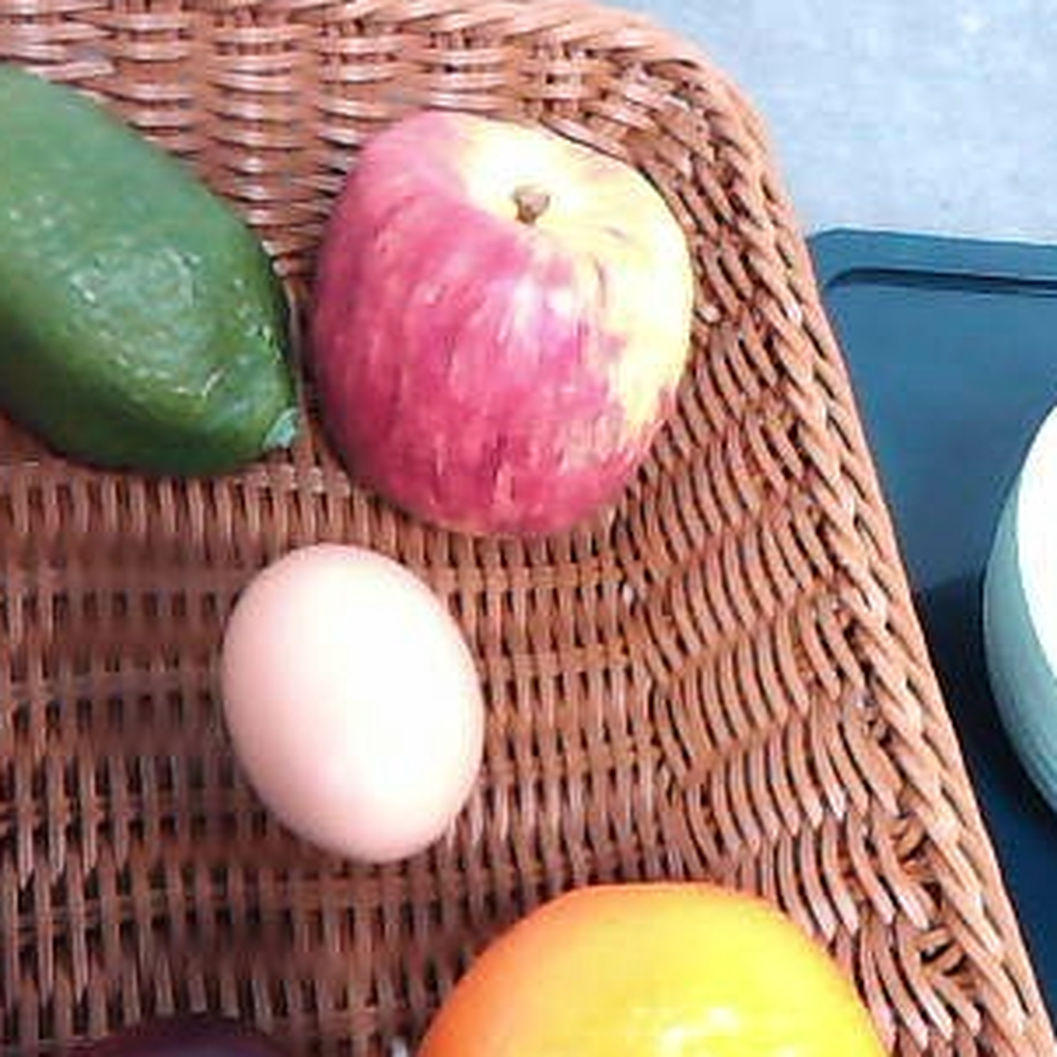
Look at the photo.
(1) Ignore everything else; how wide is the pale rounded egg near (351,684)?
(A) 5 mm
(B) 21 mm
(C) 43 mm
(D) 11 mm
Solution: C
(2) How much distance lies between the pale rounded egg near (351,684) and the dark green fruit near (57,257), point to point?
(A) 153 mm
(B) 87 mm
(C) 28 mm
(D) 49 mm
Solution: B
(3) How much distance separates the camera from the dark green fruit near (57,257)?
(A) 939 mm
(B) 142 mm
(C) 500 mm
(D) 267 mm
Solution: D
